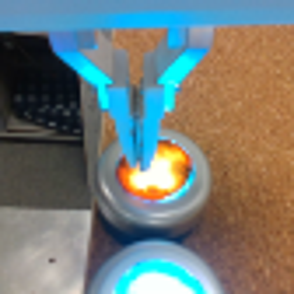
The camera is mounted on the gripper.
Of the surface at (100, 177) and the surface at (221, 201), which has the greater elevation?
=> the surface at (100, 177)
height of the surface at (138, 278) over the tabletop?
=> 1.7in
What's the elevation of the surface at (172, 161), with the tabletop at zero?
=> 1.7in
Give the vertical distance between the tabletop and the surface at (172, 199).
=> 1.5in
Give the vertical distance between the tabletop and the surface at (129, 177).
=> 1.6in
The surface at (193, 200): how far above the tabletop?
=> 1.5in
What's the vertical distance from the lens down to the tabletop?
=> 8.5in
